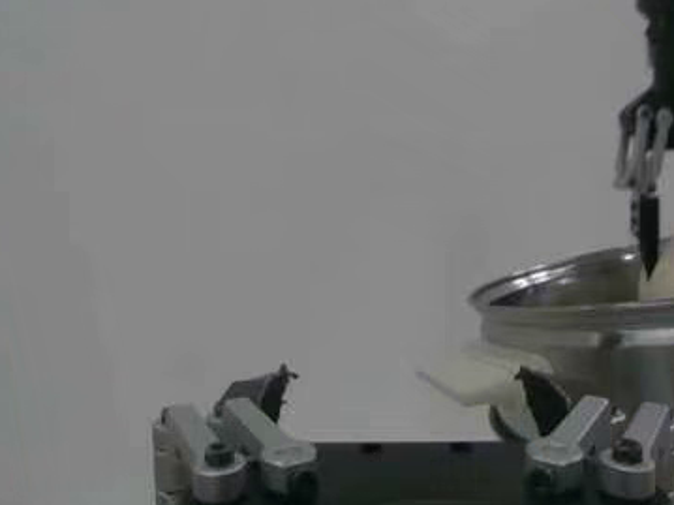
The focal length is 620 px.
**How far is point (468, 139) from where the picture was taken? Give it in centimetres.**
Maybe 67.2 cm.

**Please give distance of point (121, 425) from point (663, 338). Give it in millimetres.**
Somewhere around 553 mm.

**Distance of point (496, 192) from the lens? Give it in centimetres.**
Around 67.9 cm.

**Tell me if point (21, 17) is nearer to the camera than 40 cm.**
no

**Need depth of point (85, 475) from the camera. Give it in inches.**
About 25.0 in.

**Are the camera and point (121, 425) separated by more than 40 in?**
no

